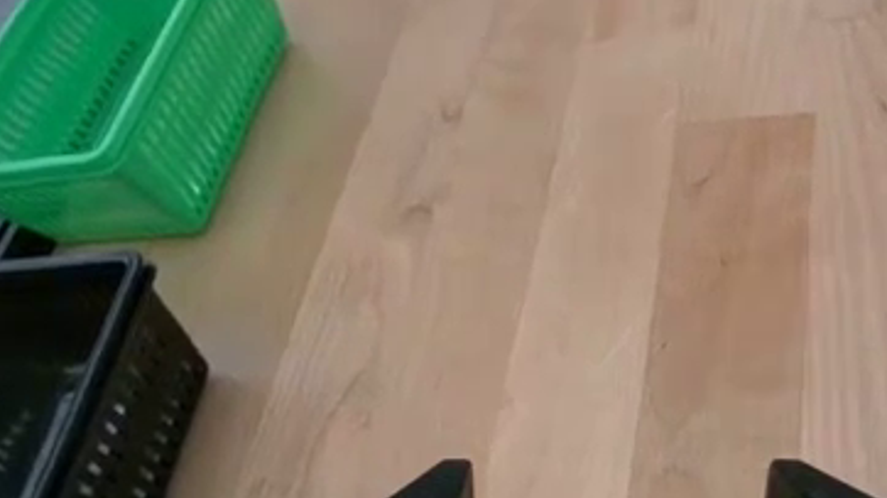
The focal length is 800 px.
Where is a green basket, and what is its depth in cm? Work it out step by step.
Location: (57, 123)
Opposite edges: (9, 20), (247, 124)
Span in pixels = sqrt((247 - 9)^2 + (124 - 20)^2) = 260 px
Actual span ≈ 11.7 cm
Distance from the camera = focal length * actual span / span in pixels = 800 * 11.7 / 260 = 36.0 cm
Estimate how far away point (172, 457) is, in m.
0.283
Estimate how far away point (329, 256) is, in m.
0.317
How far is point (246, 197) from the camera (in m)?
0.351
